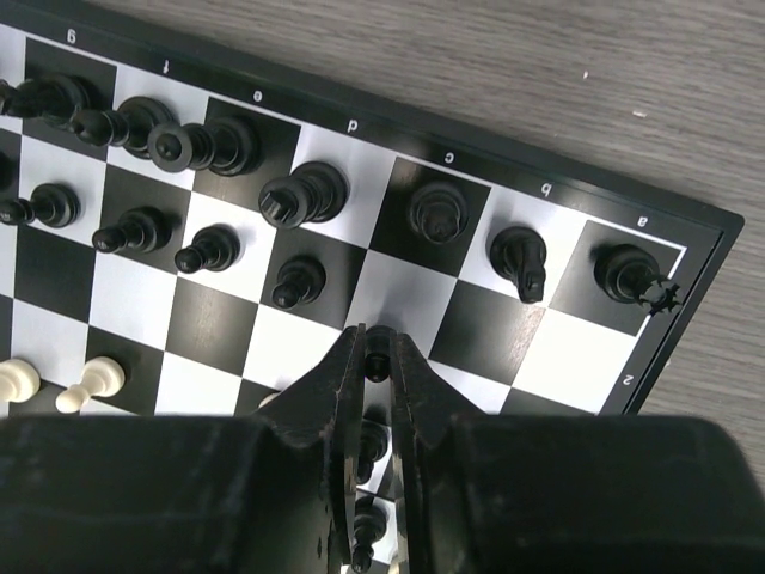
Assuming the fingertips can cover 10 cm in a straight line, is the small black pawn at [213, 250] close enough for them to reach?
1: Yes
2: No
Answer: 1
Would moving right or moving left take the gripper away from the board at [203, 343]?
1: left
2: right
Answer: 2
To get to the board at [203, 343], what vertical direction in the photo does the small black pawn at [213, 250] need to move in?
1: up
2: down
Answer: 2
